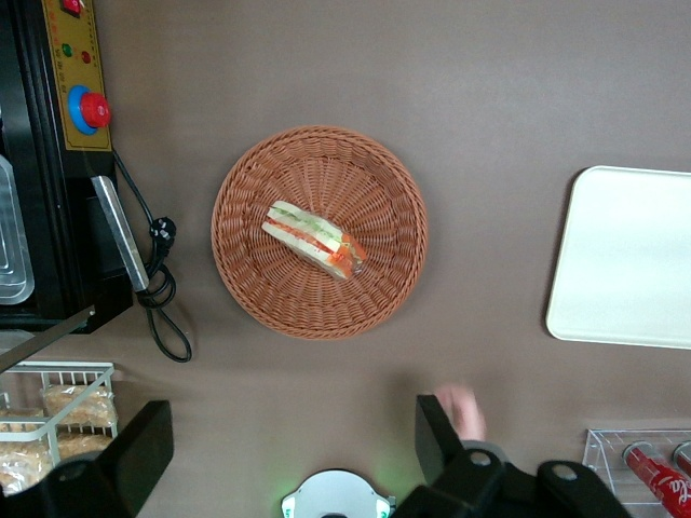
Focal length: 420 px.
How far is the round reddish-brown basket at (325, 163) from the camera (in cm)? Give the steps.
True span ≈ 29.4 cm
Edges: (211, 233), (427, 233)
Span in pixels = 427 - 211 = 216 px
Depth = focal length × true span / span in pixels = 420 × 29.4 / 216 = 57.2 cm
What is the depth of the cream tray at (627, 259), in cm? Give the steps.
True span ≈ 26.8 cm
Edges: (617, 343), (630, 169)
Span in pixels = √((630 - 617)² + (343 - 169)²) = 174 px
Depth = focal length × true span / span in pixels = 420 × 26.8 / 174 = 64.7 cm
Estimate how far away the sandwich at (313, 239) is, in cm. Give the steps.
True span ≈ 5.1 cm
Edges: (303, 255), (326, 220)
Span in pixels = √((326 - 303)² + (255 - 220)²) = 42 px
Depth = focal length × true span / span in pixels = 420 × 5.1 / 42 = 51.0 cm
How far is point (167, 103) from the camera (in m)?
0.58
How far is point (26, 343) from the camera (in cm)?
40.4
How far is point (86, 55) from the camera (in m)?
0.53
